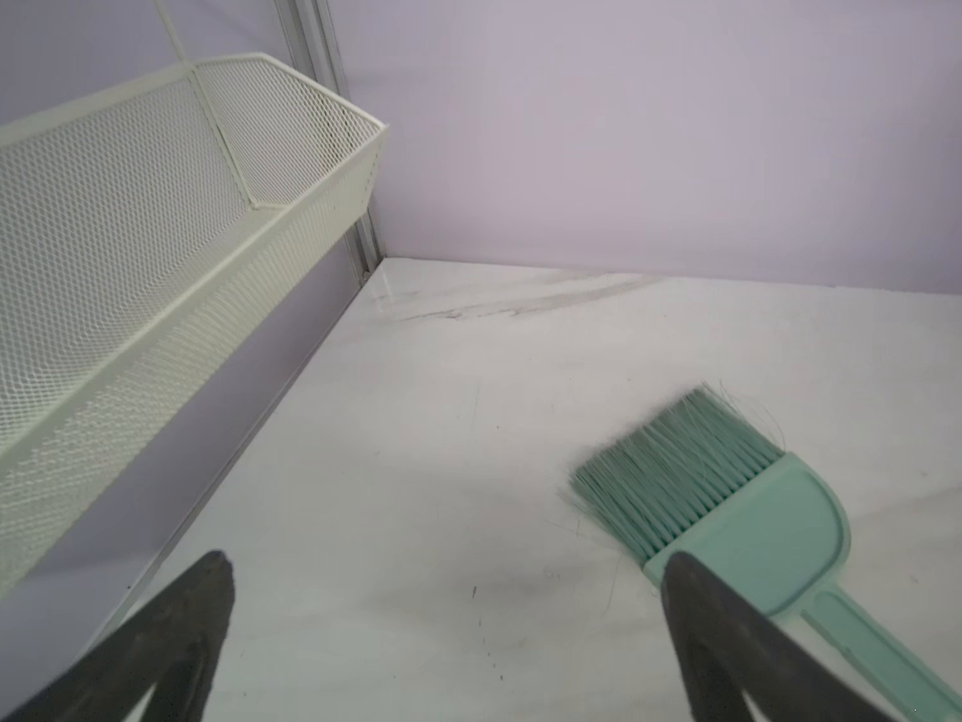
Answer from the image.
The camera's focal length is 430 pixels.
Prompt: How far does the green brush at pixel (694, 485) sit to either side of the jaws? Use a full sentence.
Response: The lateral move that lines the hand up with the green brush at pixel (694, 485) is 14.6 cm right.

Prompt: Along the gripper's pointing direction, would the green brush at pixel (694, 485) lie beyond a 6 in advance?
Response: nope

